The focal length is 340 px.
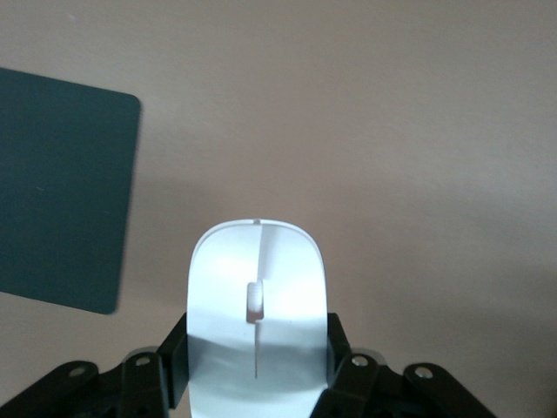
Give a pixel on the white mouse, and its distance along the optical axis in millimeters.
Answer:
(258,297), 130 millimeters

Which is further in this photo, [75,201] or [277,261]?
[75,201]

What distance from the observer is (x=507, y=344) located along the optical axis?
12.37 inches

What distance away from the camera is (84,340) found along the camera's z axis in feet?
1.094

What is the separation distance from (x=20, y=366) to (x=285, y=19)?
42.0 cm

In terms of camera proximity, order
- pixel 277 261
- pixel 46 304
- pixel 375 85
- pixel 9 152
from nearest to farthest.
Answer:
pixel 277 261
pixel 375 85
pixel 9 152
pixel 46 304

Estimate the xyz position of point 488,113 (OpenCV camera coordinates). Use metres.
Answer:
(0.173, -0.083, 0.279)

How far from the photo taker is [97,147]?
0.297 metres

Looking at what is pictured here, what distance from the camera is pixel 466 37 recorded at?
270 mm

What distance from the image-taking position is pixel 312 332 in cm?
13.2

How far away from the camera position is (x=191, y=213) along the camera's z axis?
0.305 meters

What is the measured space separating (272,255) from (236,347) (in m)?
0.038

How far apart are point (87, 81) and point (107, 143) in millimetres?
54

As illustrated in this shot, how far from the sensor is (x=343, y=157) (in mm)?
291

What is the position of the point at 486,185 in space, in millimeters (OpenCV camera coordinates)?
(178, -24, 289)

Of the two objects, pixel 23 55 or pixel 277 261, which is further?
pixel 23 55

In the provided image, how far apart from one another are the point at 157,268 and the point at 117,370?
0.208 meters

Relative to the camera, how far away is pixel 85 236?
31.2 cm
